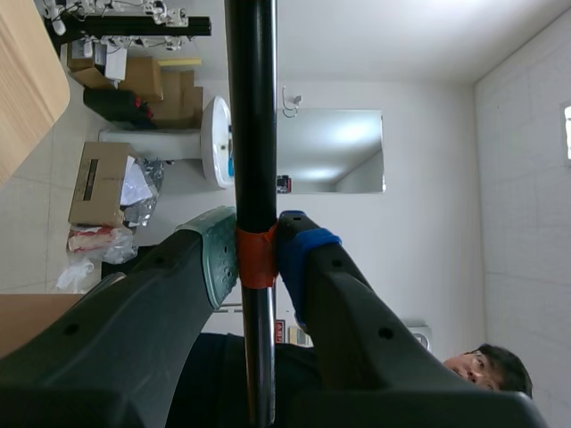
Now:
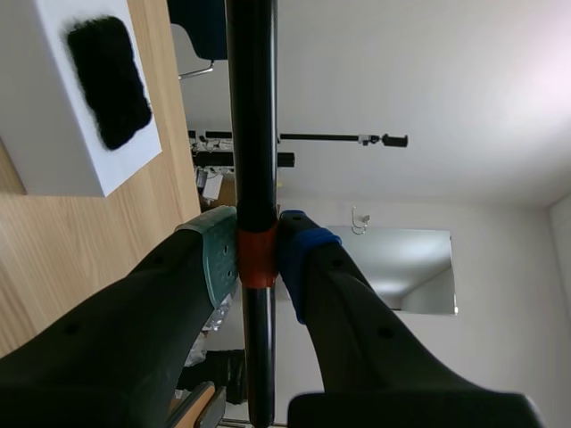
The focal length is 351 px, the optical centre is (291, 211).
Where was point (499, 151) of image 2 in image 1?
[435, 18]
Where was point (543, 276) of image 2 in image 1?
[463, 153]
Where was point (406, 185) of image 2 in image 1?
[339, 60]
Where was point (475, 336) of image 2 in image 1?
[400, 211]
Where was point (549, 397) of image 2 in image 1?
[455, 256]
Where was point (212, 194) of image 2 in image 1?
[117, 74]
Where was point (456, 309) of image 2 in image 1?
[384, 187]
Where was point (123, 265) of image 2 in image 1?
out of view
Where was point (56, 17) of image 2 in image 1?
out of view
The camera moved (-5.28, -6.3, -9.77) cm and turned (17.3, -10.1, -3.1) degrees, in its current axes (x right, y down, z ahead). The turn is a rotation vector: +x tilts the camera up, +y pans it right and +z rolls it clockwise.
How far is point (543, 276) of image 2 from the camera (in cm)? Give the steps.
Same point in image 1: (463, 153)
Lens distortion: small
With the camera's turn undone = (463, 153) rotated by (-17.3, 10.1, 3.1) degrees = (548, 272)
Shift in x = 548 - 543 = 5 px, too small to triangulate
Depth ≈ 251.8 cm
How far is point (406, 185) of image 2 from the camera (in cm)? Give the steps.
Same point in image 1: (339, 60)
Lens distortion: small
With the camera's turn undone = (339, 60) rotated by (-17.3, 10.1, 3.1) degrees = (403, 175)
Shift in y = 175 - 185 = -10 px
Pixels from centre = 175 - 211 = -36 px
Depth = (focal length · move down - pixels from centre · move ahead) / shift = (351 · (-6.3) - (-36) · (-9.77)) / (-10) = (-2211.3 - 351.72) / (-10) = -2563.02 / (-10) = 256.3 cm
